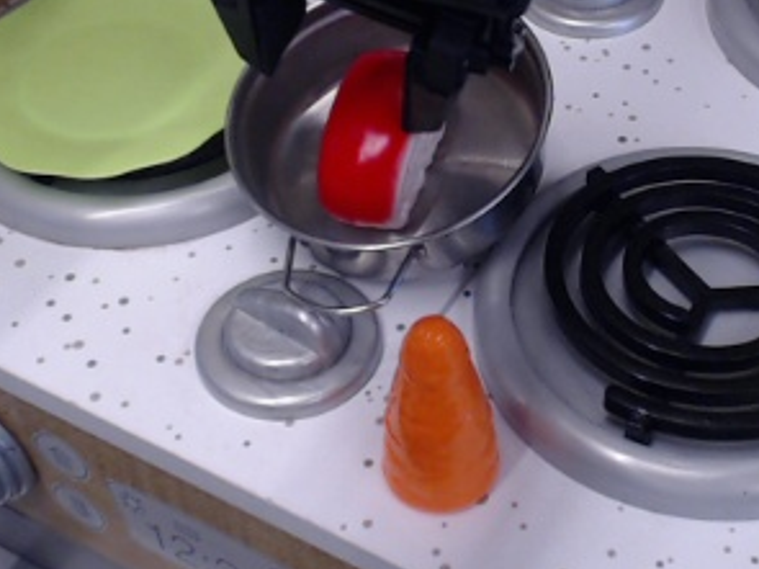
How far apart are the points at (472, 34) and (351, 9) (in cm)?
3.8
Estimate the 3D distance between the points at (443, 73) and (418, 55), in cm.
0.9
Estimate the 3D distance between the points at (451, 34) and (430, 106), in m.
0.032
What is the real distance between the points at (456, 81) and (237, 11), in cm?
6.6
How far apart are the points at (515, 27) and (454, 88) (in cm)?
2.5
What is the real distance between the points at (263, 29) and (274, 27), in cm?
0.8
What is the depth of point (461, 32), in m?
0.415
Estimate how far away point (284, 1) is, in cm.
46.1
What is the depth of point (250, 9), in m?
0.436
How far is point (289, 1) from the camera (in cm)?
46.6
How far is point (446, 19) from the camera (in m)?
0.416
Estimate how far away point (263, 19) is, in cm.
45.0
